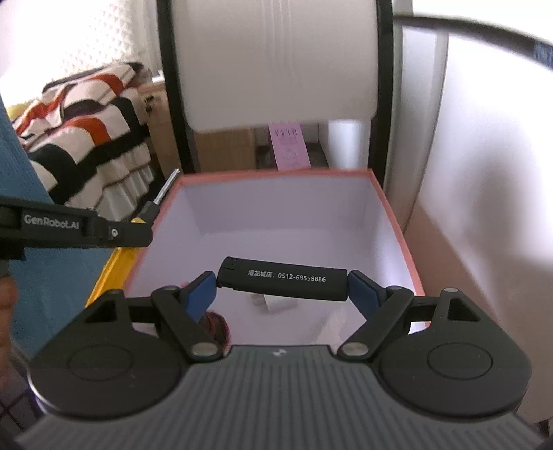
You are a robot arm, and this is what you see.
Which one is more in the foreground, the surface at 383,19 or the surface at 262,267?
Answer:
The surface at 262,267
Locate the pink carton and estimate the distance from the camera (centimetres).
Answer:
289,145, 121.4cm
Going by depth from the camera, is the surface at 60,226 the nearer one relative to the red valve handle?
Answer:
I don't see the red valve handle anywhere in the frame.
